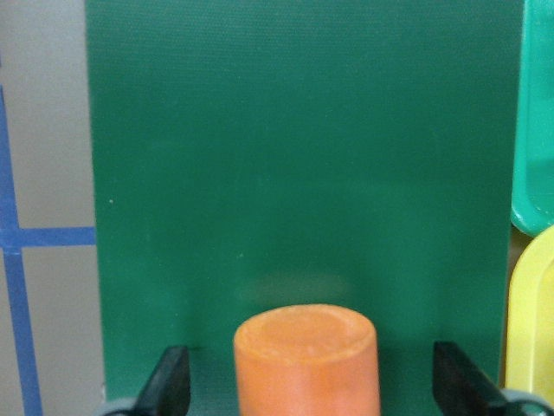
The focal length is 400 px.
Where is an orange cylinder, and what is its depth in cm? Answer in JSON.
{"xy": [306, 357], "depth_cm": 12.0}
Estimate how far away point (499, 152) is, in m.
0.143
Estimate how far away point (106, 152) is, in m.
0.138
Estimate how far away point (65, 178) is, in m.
0.212
